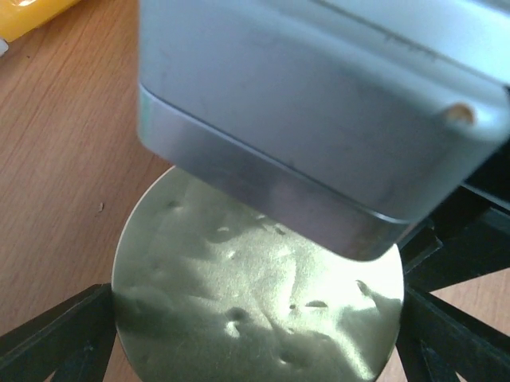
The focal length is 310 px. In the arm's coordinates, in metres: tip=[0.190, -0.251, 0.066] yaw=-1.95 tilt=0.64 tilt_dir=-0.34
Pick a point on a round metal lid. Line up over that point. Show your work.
Round metal lid: at (225, 296)
Where the gripper would land: (254, 304)
Gap right in the image ≈ -0.008 m
Gap up in the image ≈ 0.003 m
Image right, in the arm's axes = (cos(yaw), sin(yaw)) = (cos(-1.95), sin(-1.95)) = (-0.370, -0.929)
Image up, in the arm's axes = (-sin(yaw), cos(yaw)) = (0.929, -0.370)
Move = gap right * image right + gap up * image up = -0.008 * (-0.370, -0.929) + 0.003 * (0.929, -0.370) = (0.006, 0.006) m
Target = tip + move = (0.190, -0.251) + (0.006, 0.006) = (0.196, -0.245) m
Distance to move = sqrt(0.006^2 + 0.006^2) = 0.008 m
Lined up before the move (within 0.02 m)? 0.008 < 0.02, so yes
